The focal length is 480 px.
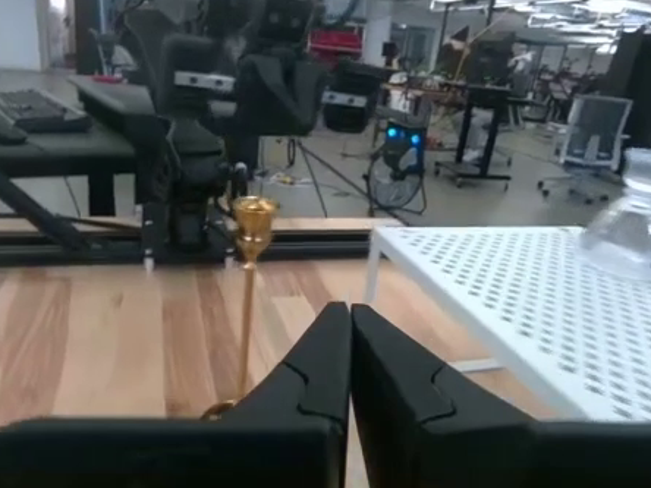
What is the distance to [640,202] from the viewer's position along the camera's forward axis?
366 millimetres

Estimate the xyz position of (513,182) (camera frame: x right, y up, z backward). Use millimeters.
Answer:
(1761, 577, -4533)

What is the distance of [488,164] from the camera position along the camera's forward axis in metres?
4.55

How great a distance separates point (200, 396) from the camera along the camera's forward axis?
405 millimetres

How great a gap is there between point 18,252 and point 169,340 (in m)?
0.26

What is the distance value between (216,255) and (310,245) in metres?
0.15

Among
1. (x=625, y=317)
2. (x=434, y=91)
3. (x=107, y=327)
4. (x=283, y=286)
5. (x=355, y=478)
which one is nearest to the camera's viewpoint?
(x=625, y=317)

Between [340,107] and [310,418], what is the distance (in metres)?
0.40

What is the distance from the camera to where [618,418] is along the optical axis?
20.9 centimetres

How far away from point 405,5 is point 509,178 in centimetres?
184.1

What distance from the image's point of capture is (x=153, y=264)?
23.92 inches

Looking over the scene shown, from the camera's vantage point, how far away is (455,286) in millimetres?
313

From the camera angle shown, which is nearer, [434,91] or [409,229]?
[409,229]

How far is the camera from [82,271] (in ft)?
1.89

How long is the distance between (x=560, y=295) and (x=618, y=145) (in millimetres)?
5009

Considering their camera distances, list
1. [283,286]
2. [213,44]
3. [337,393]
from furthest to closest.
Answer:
1. [283,286]
2. [213,44]
3. [337,393]

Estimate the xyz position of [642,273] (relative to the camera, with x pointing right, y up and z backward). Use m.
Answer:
(0.240, -0.022, -0.369)

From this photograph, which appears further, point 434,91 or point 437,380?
point 434,91

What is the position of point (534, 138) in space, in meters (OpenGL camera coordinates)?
(2.106, 1.066, -4.888)

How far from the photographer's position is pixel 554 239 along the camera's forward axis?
42.6 centimetres

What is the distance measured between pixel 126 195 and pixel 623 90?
5649mm

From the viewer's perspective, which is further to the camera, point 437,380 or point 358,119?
point 358,119

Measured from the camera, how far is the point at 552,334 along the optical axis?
0.27 m
